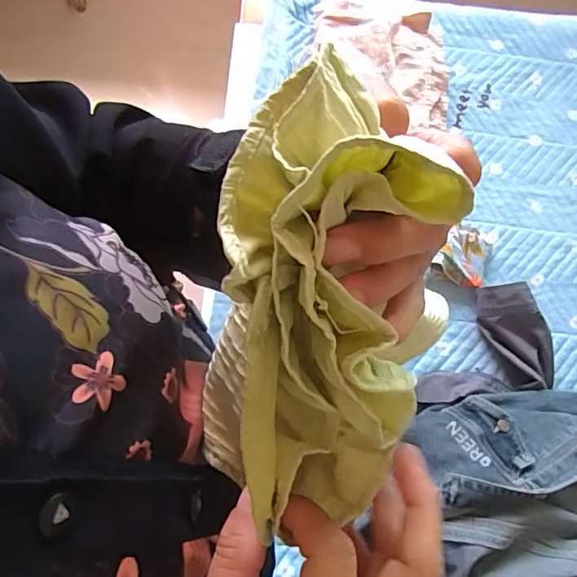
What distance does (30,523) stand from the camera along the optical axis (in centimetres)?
17.7

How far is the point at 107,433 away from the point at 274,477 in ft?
0.23

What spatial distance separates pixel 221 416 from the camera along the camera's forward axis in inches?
11.14

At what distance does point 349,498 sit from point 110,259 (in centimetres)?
15.4

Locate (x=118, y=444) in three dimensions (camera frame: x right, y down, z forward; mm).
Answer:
(-71, 65, 218)

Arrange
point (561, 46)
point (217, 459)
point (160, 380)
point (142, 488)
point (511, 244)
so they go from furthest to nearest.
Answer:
point (561, 46) > point (511, 244) > point (217, 459) > point (160, 380) > point (142, 488)

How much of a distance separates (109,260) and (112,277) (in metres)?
0.01

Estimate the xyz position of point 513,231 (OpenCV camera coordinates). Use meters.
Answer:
(0.401, -0.103, 0.937)

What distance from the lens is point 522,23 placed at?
105.2 centimetres

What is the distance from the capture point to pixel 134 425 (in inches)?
8.92

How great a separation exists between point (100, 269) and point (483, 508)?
62.8cm

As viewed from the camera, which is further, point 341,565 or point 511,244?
point 511,244

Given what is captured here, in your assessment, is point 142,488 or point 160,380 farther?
point 160,380

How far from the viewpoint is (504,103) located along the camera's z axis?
1.01 metres

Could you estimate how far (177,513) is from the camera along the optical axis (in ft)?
0.81

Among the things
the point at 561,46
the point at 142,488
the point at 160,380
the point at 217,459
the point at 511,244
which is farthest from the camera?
the point at 561,46

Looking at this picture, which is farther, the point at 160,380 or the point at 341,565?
the point at 160,380

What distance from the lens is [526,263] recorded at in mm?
924

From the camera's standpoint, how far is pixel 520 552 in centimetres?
67.9

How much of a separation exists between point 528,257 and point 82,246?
86.2 centimetres

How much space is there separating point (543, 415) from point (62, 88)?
0.75 metres

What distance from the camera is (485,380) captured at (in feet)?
2.75

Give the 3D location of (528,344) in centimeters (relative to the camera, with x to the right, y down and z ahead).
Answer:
(38.5, 9.0, 84.2)
